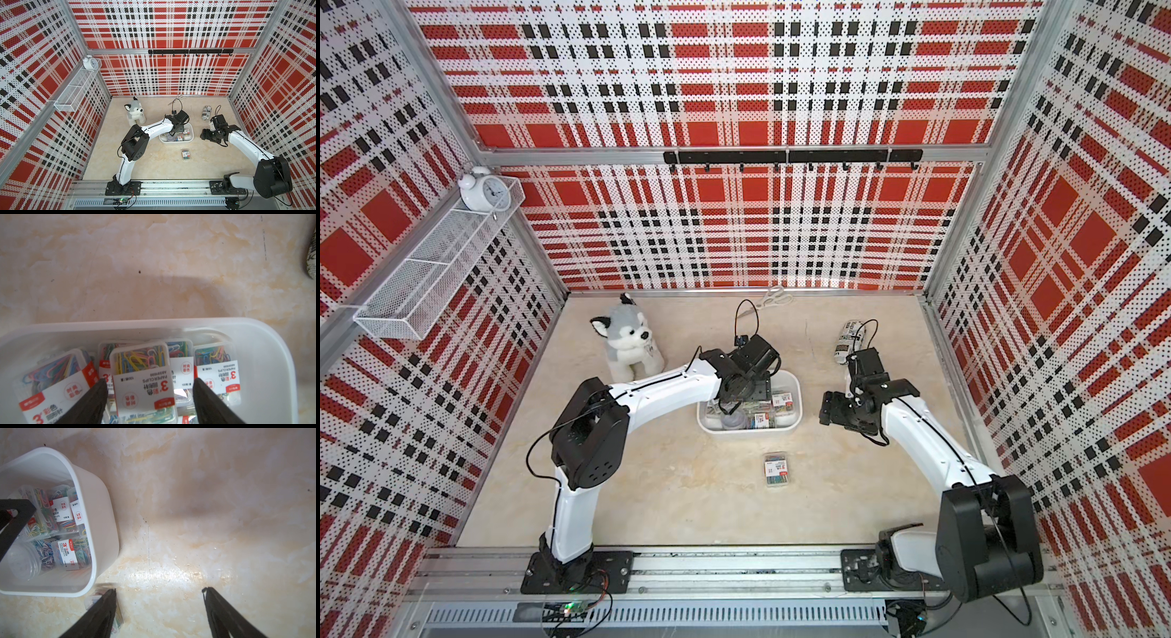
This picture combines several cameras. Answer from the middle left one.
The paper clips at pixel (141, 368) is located 14 mm from the end effector's fingertips.
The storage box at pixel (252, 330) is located 100 mm from the end effector's fingertips.
